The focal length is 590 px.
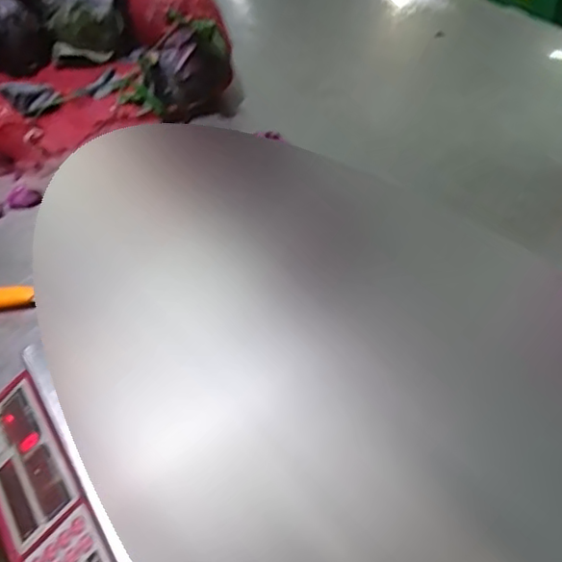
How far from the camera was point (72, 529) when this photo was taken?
0.481 m

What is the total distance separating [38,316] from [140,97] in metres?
0.517

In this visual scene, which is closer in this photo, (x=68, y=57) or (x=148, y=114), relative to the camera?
(x=148, y=114)

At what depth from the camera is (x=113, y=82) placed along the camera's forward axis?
3.836 feet

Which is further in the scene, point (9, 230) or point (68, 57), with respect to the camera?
point (68, 57)

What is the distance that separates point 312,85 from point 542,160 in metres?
0.486

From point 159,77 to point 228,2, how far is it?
965 millimetres

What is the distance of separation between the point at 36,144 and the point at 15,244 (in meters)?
0.191

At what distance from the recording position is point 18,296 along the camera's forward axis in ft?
2.474

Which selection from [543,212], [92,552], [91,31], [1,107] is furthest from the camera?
[91,31]

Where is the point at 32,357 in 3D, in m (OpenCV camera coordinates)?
(-0.246, 0.076, 0.563)

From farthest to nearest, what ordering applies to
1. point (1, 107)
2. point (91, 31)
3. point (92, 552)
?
point (91, 31), point (1, 107), point (92, 552)

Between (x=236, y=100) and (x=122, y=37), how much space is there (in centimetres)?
32.5

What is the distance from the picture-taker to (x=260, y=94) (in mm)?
1102

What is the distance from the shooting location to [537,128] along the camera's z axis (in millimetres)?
998

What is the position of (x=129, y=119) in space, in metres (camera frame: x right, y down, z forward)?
(-0.272, -0.287, 1.054)

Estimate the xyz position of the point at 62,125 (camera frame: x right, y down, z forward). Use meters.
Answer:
(-0.397, -0.280, 1.059)

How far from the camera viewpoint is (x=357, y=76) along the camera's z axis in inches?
48.96

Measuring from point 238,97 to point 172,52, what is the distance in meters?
0.140

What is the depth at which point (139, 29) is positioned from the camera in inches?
44.09

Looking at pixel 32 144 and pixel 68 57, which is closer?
pixel 32 144

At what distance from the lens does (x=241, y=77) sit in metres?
1.093

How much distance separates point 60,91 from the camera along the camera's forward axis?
3.713ft
